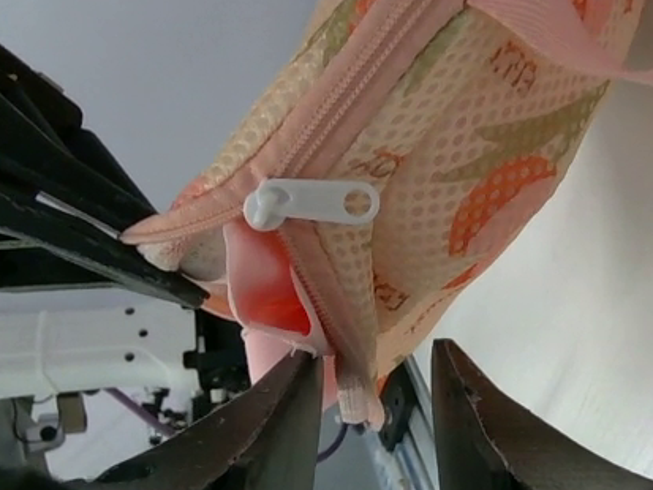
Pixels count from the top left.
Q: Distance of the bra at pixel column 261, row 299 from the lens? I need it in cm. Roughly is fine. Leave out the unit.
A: 13
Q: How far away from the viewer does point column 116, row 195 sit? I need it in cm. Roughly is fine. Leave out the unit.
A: 15
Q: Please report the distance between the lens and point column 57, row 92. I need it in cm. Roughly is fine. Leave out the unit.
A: 20
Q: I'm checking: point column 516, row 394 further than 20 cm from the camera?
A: yes
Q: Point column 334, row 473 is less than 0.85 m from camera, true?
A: yes
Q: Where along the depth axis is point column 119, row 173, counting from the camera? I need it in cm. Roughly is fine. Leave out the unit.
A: 18
